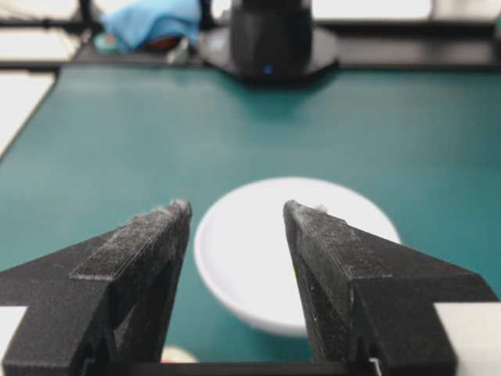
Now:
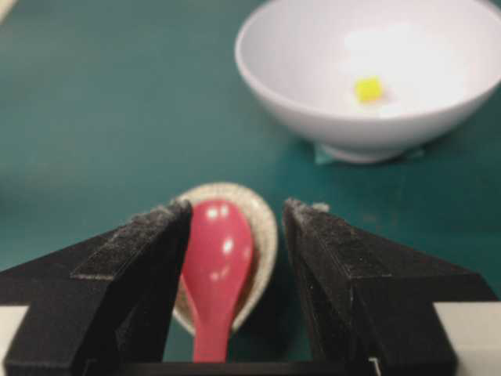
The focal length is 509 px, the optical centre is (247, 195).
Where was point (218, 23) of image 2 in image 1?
[193, 176]
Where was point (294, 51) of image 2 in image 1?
[245, 230]
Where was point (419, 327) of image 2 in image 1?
on the gripper
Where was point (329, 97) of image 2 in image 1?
[268, 270]
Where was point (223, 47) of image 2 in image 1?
[193, 202]
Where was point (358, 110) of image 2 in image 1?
[289, 283]
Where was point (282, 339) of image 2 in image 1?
out of view
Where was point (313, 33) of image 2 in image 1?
[261, 215]
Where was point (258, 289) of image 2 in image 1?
out of view
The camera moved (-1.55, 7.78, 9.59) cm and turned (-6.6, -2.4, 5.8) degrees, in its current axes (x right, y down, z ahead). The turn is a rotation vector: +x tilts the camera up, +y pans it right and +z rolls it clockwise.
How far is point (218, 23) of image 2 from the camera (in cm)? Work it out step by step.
In image 1: (193, 176)
Lens distortion: small
Corrected for the turn = (193, 176) rotated by (6.6, 2.4, -5.8) degrees = (209, 122)
Parallax in y = 122 - 23 = 99 px
Pixels from centre = 122 - 195 = -73 px
Depth = (focal length * move down - pixels from centre * move ahead) / parallax = (509 * 7.78 - (-73) * 9.59) / 99 = (3960.02 - (-700.07)) / 99 = 4660.09 / 99 = 47.1 cm
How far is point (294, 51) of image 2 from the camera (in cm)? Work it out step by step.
In image 1: (245, 230)
Lens distortion: small
Corrected for the turn = (245, 230) rotated by (6.6, 2.4, -5.8) degrees = (267, 170)
Parallax in y = 170 - 51 = 119 px
Pixels from centre = 170 - 195 = -25 px
Depth = (focal length * move down - pixels from centre * move ahead) / parallax = (509 * 7.78 - (-25) * 9.59) / 119 = (3960.02 - (-239.75)) / 119 = 4199.77 / 119 = 35.3 cm
